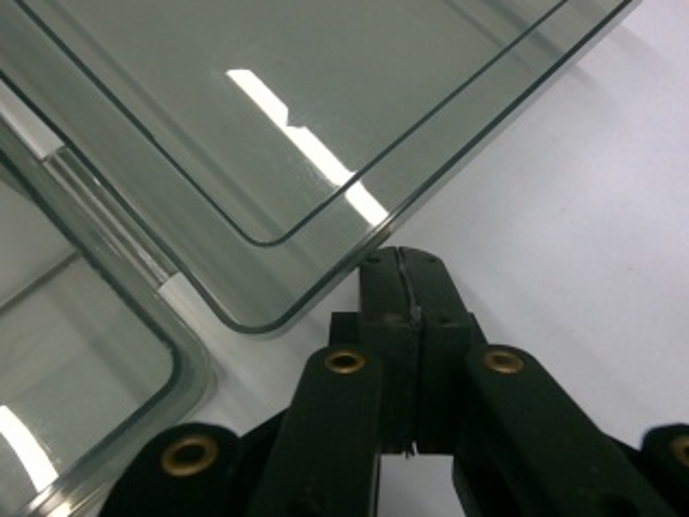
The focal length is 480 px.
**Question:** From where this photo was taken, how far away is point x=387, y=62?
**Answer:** I'd estimate 13.2 cm.

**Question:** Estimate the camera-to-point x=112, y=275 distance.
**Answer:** Somewhere near 11.0 cm.

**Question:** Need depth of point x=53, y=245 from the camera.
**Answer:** Depth: 10.4 cm.

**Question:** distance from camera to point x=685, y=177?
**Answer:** Estimated at 13.0 cm.

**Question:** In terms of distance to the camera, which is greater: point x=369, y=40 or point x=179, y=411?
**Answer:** It would be point x=369, y=40.

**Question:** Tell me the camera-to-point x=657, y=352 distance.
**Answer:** Close to 11.3 cm.

